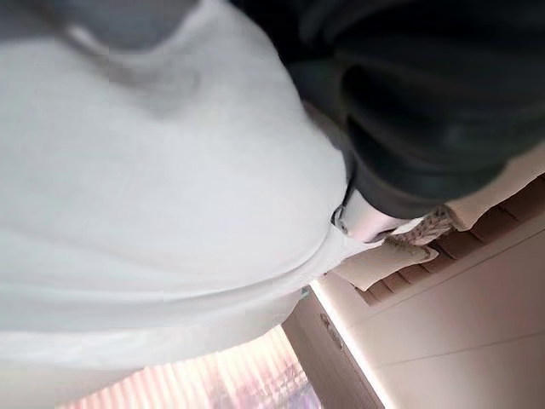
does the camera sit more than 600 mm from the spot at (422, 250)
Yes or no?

Yes.

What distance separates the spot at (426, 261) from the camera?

48.4 in or so.

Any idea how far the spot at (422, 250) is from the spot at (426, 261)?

Just about 2.9 in.

